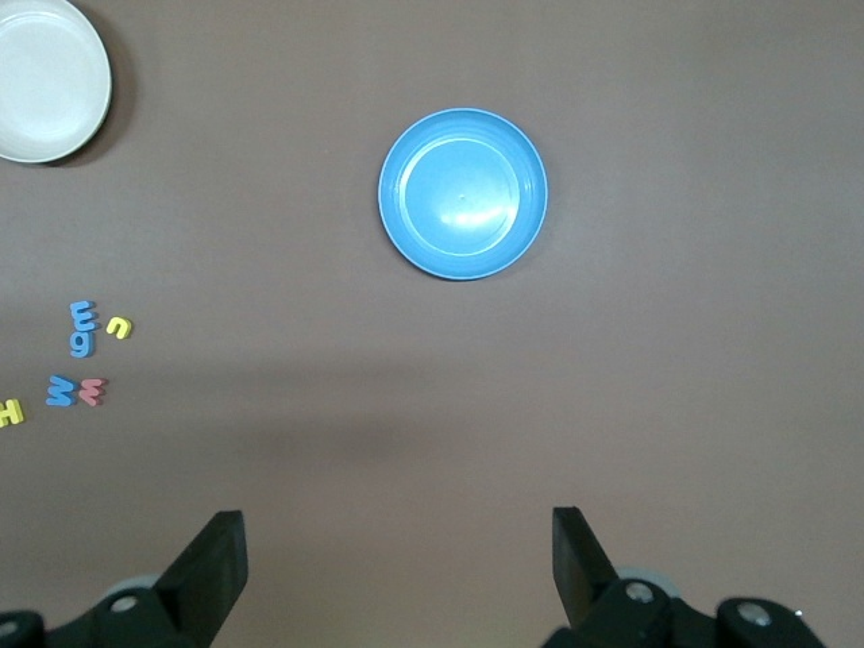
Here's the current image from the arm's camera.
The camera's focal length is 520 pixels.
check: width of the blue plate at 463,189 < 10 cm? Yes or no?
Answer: No.
